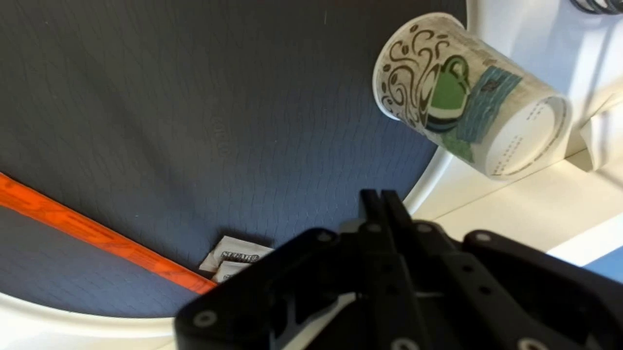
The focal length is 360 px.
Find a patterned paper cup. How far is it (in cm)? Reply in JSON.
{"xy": [450, 86], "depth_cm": 22.2}
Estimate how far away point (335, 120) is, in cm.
29.2
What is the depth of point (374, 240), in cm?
11.9
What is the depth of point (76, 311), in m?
0.302
